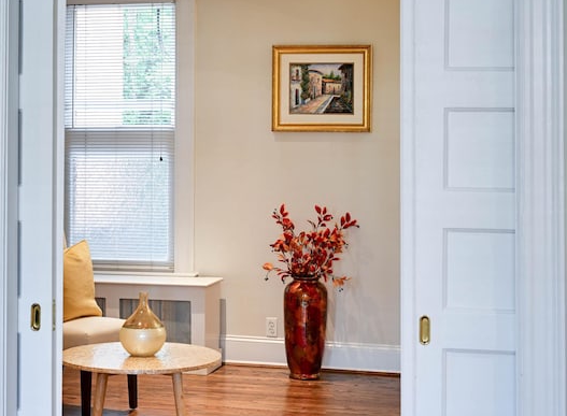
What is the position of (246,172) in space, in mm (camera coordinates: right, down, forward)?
(-270, -262, 5822)

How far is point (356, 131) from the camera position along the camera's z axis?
565 cm

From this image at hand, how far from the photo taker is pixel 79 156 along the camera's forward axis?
605 centimetres

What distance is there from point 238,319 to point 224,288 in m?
0.25

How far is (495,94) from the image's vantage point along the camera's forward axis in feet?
7.22

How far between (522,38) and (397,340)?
12.2 feet

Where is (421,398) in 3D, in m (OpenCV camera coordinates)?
(0.39, 0.54, 2.22)

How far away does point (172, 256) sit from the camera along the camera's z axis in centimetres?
594

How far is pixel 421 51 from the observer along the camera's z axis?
87.3 inches

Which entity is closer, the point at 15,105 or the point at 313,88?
the point at 15,105

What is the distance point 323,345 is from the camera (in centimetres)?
543

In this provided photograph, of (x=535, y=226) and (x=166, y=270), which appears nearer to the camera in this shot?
(x=535, y=226)

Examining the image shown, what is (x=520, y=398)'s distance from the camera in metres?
2.13

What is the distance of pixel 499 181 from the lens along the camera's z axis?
7.23 ft

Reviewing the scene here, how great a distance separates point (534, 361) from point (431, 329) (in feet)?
0.93

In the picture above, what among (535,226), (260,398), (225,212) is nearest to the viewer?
(535,226)

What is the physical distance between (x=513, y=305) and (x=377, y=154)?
11.5ft

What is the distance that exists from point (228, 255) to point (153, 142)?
103 centimetres

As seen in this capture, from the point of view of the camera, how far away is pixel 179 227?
5.88 metres

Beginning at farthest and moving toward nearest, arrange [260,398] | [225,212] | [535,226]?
[225,212], [260,398], [535,226]

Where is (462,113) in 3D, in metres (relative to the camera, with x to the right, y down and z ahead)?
(0.50, -0.26, 2.22)

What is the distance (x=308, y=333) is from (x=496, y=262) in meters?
3.27
